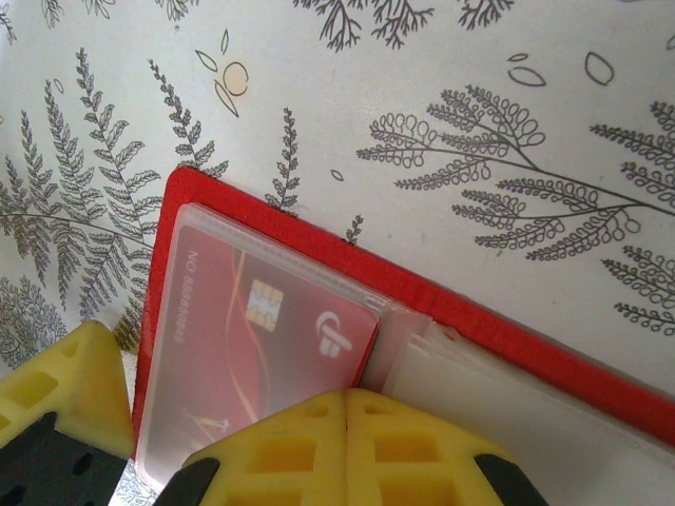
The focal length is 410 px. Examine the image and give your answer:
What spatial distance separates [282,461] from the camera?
0.238ft

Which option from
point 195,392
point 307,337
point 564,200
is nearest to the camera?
point 564,200

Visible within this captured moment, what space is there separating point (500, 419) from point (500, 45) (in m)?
0.07

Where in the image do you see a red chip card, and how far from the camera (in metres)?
(252, 328), 0.100 metres

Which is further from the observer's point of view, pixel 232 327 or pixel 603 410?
pixel 232 327

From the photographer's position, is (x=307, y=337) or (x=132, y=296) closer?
(x=307, y=337)

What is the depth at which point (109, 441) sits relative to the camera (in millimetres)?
115

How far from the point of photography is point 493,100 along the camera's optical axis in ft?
0.23

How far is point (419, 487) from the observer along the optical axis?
5.8 cm

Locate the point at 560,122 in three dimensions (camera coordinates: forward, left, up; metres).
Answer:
(0.067, -0.036, 0.021)

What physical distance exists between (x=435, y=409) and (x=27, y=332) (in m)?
0.17

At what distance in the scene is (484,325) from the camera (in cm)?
7.9

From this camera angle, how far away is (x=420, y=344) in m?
0.08

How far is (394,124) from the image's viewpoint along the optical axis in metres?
0.08

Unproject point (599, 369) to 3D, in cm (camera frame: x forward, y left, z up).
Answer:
(7.2, -4.6, -2.1)

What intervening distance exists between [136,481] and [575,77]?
183mm

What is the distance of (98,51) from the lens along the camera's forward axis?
11.2cm

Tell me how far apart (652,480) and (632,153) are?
54 millimetres
